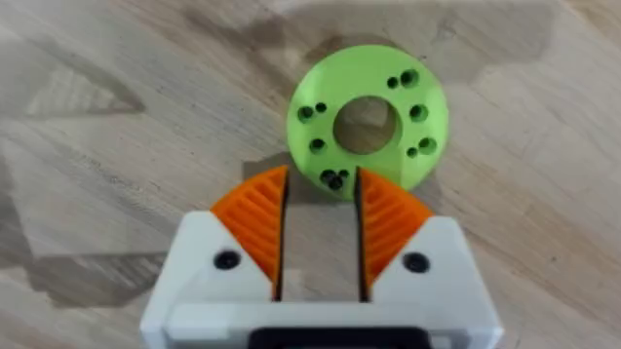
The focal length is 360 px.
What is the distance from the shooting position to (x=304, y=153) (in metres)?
0.204

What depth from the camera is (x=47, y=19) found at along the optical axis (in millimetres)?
202

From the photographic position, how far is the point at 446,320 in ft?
0.384

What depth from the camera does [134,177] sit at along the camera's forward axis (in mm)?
231

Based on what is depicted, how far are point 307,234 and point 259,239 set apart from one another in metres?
0.087

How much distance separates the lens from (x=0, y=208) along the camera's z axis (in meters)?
0.240

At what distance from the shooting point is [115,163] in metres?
0.228

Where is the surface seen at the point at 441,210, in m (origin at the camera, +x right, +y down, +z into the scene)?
(0.087, 0.024, 0.236)

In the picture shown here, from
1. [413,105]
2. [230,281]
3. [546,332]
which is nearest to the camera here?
[230,281]

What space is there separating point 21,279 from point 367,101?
271 mm

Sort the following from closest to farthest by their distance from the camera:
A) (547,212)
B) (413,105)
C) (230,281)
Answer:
(230,281) → (413,105) → (547,212)

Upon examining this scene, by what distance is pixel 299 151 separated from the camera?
204 millimetres

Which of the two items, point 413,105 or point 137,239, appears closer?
point 413,105

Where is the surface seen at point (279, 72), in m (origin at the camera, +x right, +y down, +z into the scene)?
(-0.018, -0.060, 0.208)

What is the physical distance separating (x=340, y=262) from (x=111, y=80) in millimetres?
186

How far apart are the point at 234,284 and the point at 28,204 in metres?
0.194

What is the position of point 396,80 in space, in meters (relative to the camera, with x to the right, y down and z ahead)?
(0.046, -0.051, 0.191)

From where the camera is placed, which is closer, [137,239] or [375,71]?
[375,71]

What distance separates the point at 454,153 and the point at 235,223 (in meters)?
0.142

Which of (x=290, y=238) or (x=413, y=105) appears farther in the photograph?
(x=290, y=238)

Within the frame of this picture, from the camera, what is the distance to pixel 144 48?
0.205 meters

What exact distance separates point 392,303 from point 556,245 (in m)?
0.184

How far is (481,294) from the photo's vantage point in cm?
12.6
